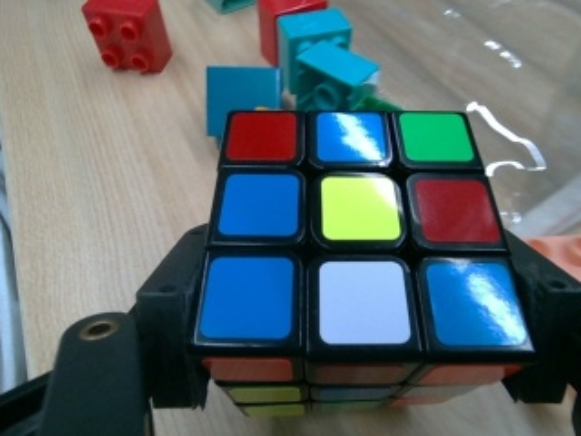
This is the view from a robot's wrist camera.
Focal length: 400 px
- Where along the depth axis is the puzzle cube at <362, 229>, counting from the camera in millimetres?
- 69 millimeters
- Is the camera closer to the spot at pixel <184, 324> than to the spot at pixel <543, 69>? (Y/N)
- Y
- Let me know the depth of the spot at pixel <233, 160>. Measure in millimetres.
- 79 millimeters
- Find out if the spot at pixel <124, 157> is farther than 100 millimeters from the camera
(Y/N)
- Y
